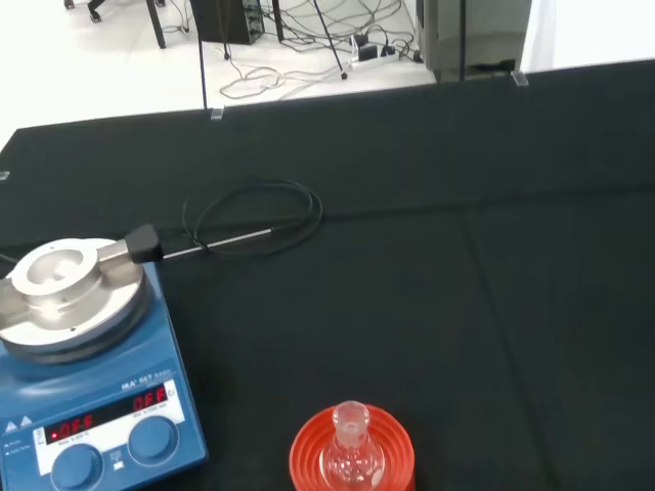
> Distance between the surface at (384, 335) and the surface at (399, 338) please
They're about 1.6 centimeters apart.
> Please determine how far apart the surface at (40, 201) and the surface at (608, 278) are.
About 72.9 centimeters apart.
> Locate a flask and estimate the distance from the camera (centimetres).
(350, 450), 46.0 centimeters
